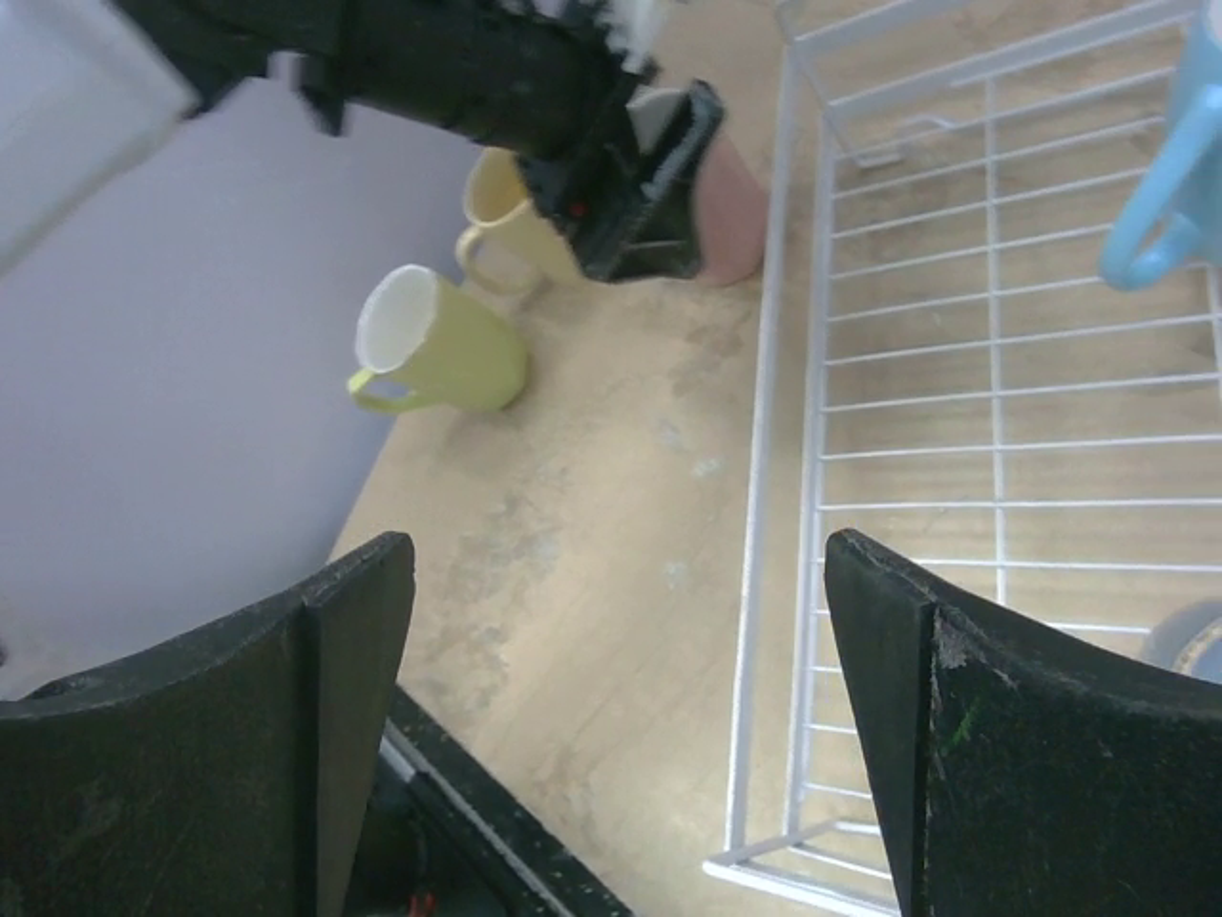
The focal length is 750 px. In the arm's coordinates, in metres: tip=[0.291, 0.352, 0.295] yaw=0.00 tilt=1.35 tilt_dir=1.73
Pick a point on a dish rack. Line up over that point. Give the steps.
Dish rack: pixel (1012, 421)
Spot straight below the gripper: (948, 690)
Gap right in the image ≈ 0.054 m
Gap up in the image ≈ 0.129 m
Image right, in the arm's axes = (cos(yaw), sin(yaw)) = (cos(0.00), sin(0.00)) = (1.000, 0.000)
Image up, in the arm's axes = (-sin(yaw), cos(yaw)) = (0.000, 1.000)
Move = gap right × image right + gap up × image up = 0.054 × (1.000, 0.000) + 0.129 × (0.000, 1.000) = (0.054, 0.129) m
Target = tip + move = (0.291, 0.352) + (0.054, 0.129) = (0.345, 0.481) m
Distance to move = √(0.054² + 0.129²) = 0.140 m
Lined up to begin with (within 0.02 m)? 0.140 ≥ 0.02, so no
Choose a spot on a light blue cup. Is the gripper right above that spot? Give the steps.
Light blue cup: pixel (1177, 191)
Spot straight below the gripper: (948, 690)
Gap right in the image ≈ 0.132 m
Gap up in the image ≈ 0.157 m
Image right, in the arm's axes = (cos(yaw), sin(yaw)) = (cos(0.00), sin(0.00)) = (1.000, 0.000)
Image up, in the arm's axes = (-sin(yaw), cos(yaw)) = (0.000, 1.000)
Move = gap right × image right + gap up × image up = 0.132 × (1.000, 0.000) + 0.157 × (0.000, 1.000) = (0.132, 0.157) m
Target = tip + move = (0.291, 0.352) + (0.132, 0.157) = (0.423, 0.509) m
Distance to move = √(0.132² + 0.157²) = 0.205 m
Lined up (within 0.02 m)? 0.205 ≥ 0.02, so no
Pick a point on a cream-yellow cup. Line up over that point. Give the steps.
Cream-yellow cup: pixel (430, 339)
Spot straight below the gripper: (948, 690)
Gap right in the image ≈ -0.267 m
Gap up in the image ≈ 0.235 m
Image right, in the arm's axes = (cos(yaw), sin(yaw)) = (cos(0.00), sin(0.00)) = (1.000, 0.000)
Image up, in the arm's axes = (-sin(yaw), cos(yaw)) = (0.000, 1.000)
Move = gap right × image right + gap up × image up = -0.267 × (1.000, 0.000) + 0.235 × (0.000, 1.000) = (-0.267, 0.235) m
Target = tip + move = (0.291, 0.352) + (-0.267, 0.235) = (0.024, 0.587) m
Distance to move = √((-0.267)² + 0.235²) = 0.356 m
Lined up to begin with (within 0.02 m)? 0.356 ≥ 0.02, so no
